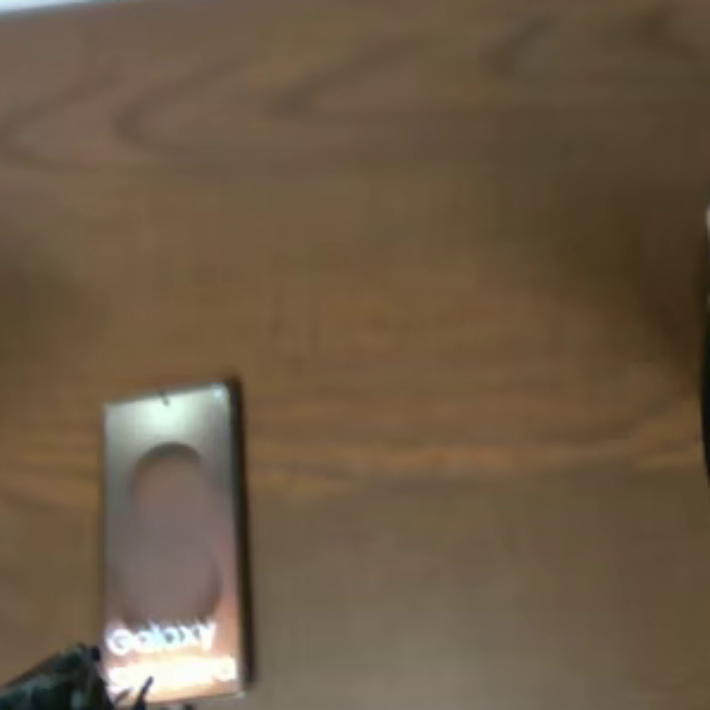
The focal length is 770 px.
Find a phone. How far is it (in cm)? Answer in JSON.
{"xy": [174, 480], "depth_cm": 40.5}
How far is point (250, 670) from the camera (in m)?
0.381
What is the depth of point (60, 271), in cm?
45.8
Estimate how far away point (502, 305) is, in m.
0.423
